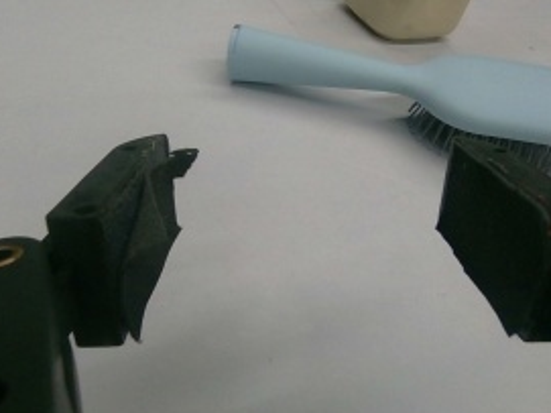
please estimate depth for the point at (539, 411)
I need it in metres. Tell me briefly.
The point at (539, 411) sits about 0.152 meters away.
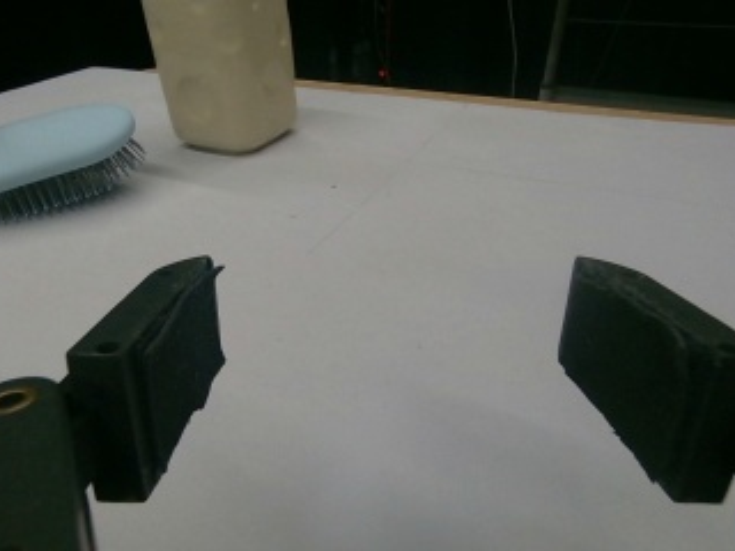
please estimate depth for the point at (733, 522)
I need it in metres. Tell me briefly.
The point at (733, 522) sits about 0.139 meters away.
